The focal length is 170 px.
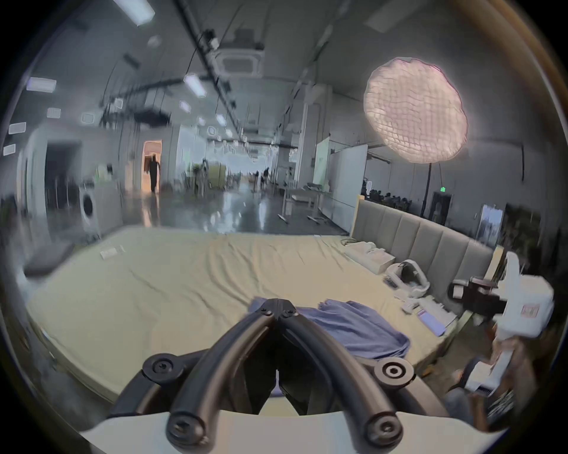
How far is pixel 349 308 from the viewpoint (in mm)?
559

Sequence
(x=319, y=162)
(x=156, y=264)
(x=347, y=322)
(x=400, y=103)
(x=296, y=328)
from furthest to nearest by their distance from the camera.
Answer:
(x=319, y=162)
(x=400, y=103)
(x=156, y=264)
(x=347, y=322)
(x=296, y=328)

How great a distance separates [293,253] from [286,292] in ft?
1.199

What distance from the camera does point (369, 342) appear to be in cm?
40.8

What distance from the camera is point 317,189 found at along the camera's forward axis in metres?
3.814

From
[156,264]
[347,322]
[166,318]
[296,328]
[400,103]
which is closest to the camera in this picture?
[296,328]

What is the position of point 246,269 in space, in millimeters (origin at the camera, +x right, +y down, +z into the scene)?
(-170, 190, 735)

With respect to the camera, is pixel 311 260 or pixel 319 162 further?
pixel 319 162

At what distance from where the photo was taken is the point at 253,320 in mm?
83

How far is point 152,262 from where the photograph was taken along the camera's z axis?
0.610 meters

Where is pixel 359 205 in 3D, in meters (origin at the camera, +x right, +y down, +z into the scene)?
(0.622, -0.181, 1.287)

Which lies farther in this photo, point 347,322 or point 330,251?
point 330,251

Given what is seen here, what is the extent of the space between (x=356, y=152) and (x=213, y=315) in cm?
338.1

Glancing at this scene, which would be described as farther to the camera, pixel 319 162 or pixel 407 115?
pixel 319 162

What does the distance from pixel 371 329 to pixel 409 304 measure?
0.291 metres

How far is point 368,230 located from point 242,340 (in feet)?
4.202

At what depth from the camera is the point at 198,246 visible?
864mm

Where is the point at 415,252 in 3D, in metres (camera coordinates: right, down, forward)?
(0.745, 0.141, 0.759)

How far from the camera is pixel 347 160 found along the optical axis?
3184 millimetres

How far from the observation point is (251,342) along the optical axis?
0.069 m

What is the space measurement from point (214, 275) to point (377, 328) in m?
0.660

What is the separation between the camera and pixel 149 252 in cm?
67.8

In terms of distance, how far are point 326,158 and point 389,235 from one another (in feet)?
11.694
